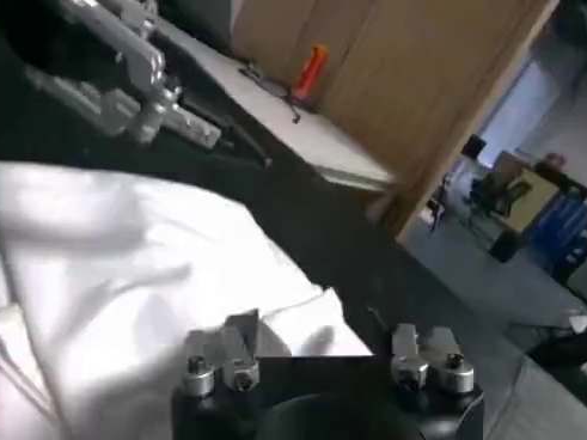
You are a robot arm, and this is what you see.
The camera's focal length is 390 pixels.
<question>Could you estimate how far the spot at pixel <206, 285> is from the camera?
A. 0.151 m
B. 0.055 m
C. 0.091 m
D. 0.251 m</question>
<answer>D</answer>
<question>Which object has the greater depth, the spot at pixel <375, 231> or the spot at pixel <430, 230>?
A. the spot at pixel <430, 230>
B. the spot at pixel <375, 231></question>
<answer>A</answer>
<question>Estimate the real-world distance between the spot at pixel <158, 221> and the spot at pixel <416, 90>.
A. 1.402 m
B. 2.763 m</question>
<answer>A</answer>
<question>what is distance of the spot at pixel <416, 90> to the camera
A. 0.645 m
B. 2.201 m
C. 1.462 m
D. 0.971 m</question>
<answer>C</answer>
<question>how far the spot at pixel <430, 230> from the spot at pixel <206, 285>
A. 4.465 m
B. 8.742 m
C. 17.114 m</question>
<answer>A</answer>
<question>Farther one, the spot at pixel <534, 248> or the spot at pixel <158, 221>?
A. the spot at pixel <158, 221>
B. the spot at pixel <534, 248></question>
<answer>B</answer>
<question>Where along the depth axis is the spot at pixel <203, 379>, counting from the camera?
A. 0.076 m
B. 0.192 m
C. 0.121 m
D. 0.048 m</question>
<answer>C</answer>
